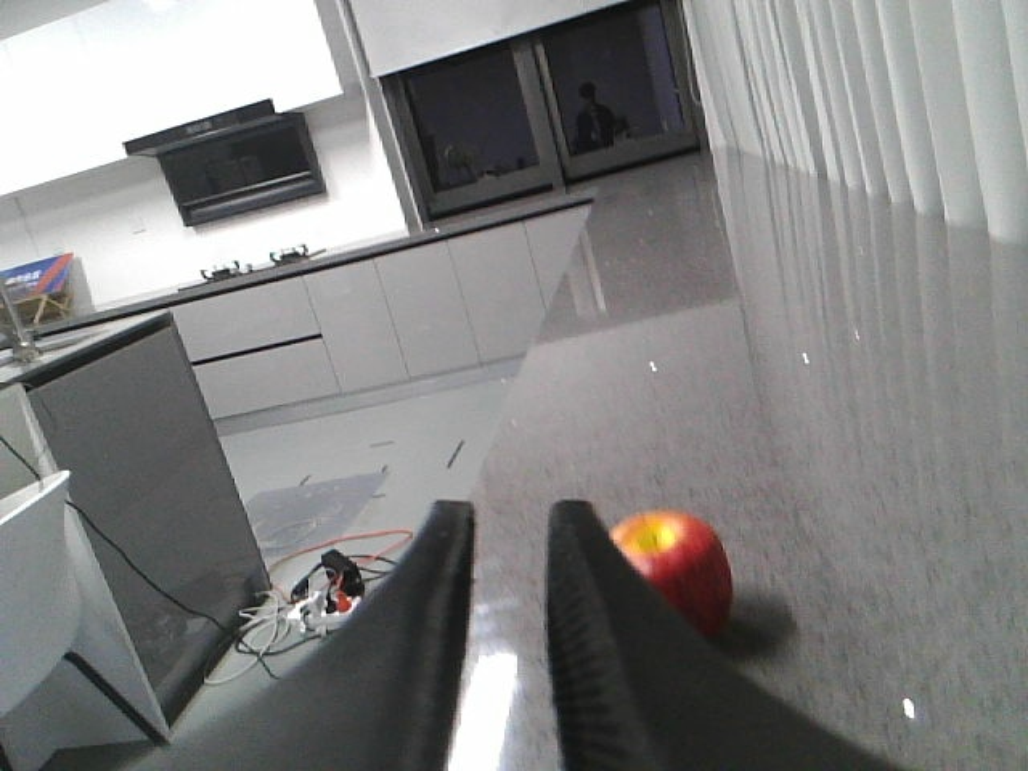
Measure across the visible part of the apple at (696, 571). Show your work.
Real size ≈ 7.1 cm
Endpoints: (639, 514), (731, 606)
Size in pixels = sqrt((731 - 639)^2 + (606 - 514)^2) = 130 px
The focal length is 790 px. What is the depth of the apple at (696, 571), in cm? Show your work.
Distance = focal length * real size / size in pixels = 790 * 7.1 / 130 = 43.1 cm
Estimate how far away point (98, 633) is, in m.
1.908
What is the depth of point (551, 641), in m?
0.108
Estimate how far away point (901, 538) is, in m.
0.494
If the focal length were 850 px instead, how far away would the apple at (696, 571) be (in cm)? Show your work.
Distance = focal length * real size / size in pixels = 850 * 7.1 / 130 = 46.4 cm
